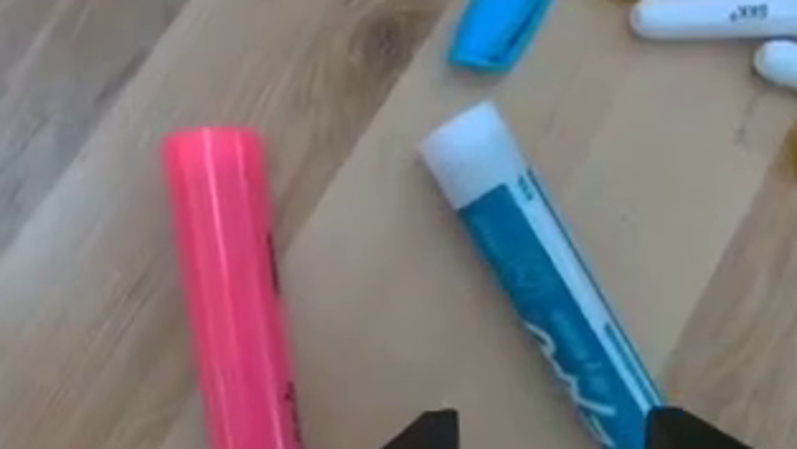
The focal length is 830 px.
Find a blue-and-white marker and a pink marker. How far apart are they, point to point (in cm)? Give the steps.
Blue-and-white marker: at (475, 163), depth ≈ 16.5 cm
Pink marker: at (211, 156), depth ≈ 15.0 cm
Offset in the image plane ≈ 4.8 cm
Depth offset = 16.5 - 15.0 = 1.5 cm
Total distance = sqrt(offset in the image plane^2 + depth offset^2) = sqrt(4.8^2 + 1.5^2) = 5.0 cm
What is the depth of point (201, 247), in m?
0.150
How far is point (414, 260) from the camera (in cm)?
17.8
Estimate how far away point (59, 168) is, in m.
0.157
